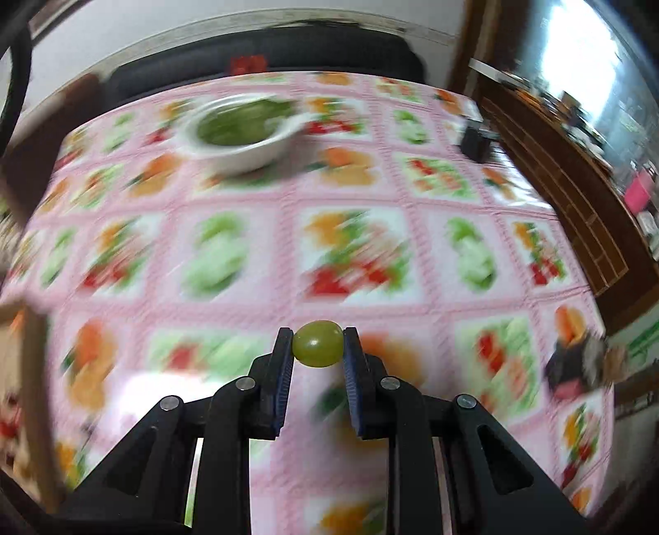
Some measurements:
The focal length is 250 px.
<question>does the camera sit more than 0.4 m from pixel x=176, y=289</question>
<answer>No</answer>
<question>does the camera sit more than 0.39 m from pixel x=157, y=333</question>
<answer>No</answer>
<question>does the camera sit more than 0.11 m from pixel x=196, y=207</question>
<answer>Yes</answer>
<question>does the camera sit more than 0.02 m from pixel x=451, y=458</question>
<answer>Yes</answer>
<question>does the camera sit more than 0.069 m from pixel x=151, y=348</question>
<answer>Yes</answer>
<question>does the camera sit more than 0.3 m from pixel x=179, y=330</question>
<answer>No</answer>
